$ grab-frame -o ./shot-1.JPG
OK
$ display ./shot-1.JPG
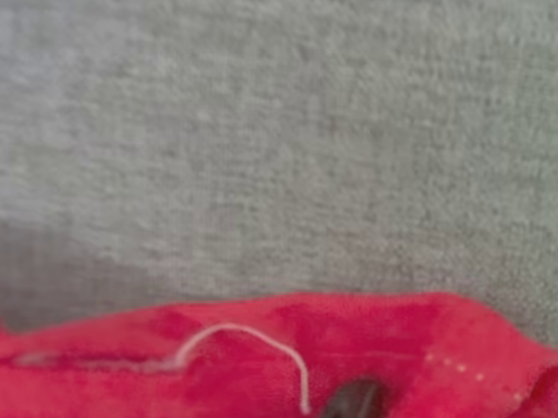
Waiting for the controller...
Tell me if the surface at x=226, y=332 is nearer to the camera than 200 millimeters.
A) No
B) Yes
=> B) Yes
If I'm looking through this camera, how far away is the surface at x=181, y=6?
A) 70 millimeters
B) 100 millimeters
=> B) 100 millimeters
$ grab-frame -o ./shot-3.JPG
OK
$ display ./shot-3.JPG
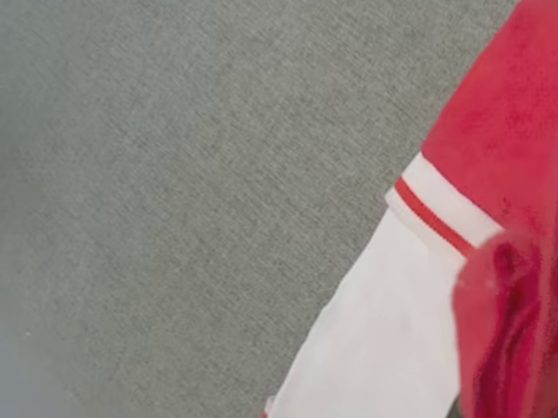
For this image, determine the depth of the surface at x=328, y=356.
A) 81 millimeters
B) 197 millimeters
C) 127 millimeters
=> B) 197 millimeters
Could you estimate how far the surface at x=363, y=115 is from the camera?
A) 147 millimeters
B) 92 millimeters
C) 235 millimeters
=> C) 235 millimeters
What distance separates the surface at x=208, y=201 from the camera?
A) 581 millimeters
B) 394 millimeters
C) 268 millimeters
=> C) 268 millimeters
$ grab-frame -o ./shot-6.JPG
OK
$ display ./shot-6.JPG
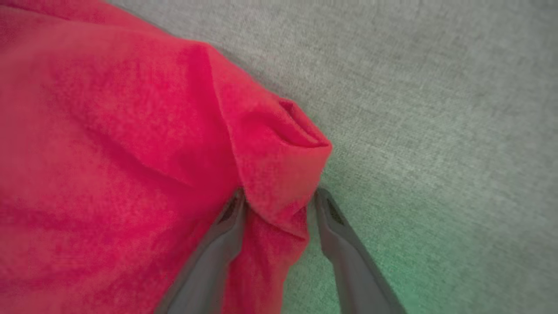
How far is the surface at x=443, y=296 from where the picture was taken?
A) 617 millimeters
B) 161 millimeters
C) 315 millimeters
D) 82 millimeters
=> D) 82 millimeters
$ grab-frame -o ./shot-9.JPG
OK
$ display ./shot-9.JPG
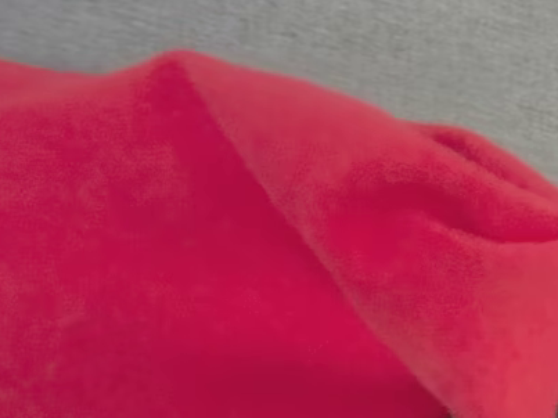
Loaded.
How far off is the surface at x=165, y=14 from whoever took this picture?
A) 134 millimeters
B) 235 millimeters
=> B) 235 millimeters
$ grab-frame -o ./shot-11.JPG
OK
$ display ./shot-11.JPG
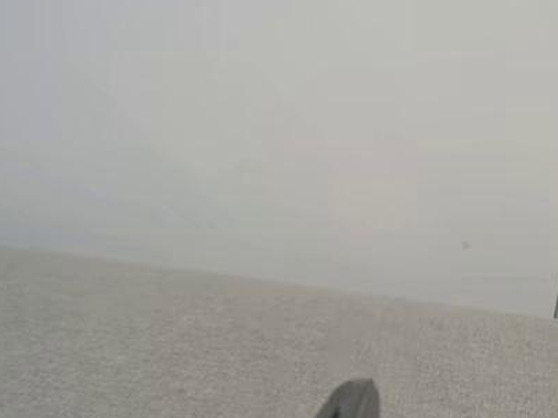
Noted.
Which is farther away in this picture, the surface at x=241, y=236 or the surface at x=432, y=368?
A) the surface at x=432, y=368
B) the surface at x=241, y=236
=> B) the surface at x=241, y=236
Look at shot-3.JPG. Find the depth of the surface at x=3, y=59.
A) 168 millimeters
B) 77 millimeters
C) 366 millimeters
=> C) 366 millimeters
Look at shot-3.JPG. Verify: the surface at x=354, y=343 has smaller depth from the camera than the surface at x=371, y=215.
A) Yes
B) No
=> A) Yes
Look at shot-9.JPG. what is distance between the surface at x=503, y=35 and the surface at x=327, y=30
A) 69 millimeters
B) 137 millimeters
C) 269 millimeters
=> A) 69 millimeters
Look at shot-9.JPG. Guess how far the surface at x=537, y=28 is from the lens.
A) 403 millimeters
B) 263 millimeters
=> B) 263 millimeters
